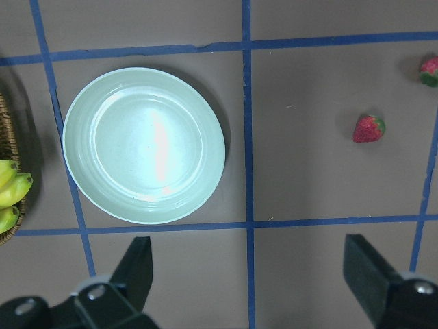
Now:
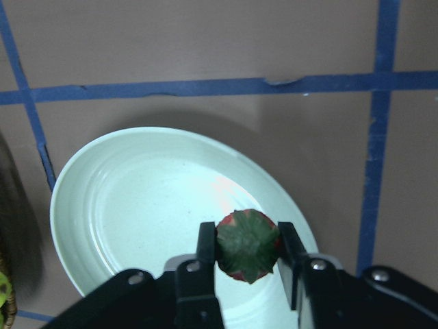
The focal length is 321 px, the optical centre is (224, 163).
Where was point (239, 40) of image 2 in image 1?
[178, 25]
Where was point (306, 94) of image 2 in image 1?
[212, 52]
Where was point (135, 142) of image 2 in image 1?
[122, 79]
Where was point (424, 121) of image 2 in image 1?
[267, 64]
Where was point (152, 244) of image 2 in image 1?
[128, 150]
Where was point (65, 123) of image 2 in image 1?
[72, 74]
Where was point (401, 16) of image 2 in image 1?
[250, 15]
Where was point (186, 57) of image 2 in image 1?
[150, 33]
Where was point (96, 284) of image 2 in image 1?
[89, 183]
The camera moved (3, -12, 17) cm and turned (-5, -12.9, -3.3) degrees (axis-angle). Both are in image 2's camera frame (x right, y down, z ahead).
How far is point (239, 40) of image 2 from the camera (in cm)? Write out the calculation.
In image 1: (178, 25)
Lens distortion: small
With the camera's turn undone = (178, 25) rotated by (5, 12.9, 3.3) degrees = (259, -9)
Shift in y = -9 - 40 = -49 px
Pixels from centre = -9 - 163 = -172 px
Depth = (focal length × move down - pixels from centre × move ahead) / shift = (321 × (-12) - (-172) × 17) / (-49) = (-3852 - (-2924)) / (-49) = -928 / (-49) = 18.9 cm
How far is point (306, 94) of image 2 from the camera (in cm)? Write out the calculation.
In image 1: (212, 52)
Lens distortion: small
With the camera's turn undone = (212, 52) rotated by (5, 12.9, 3.3) degrees = (294, 19)
Shift in y = 19 - 94 = -75 px
Pixels from centre = 19 - 163 = -144 px
Depth = (focal length × move down - pixels from centre × move ahead) / shift = (321 × (-12) - (-144) × 17) / (-75) = (-3852 - (-2448)) / (-75) = -1404 / (-75) = 18.7 cm
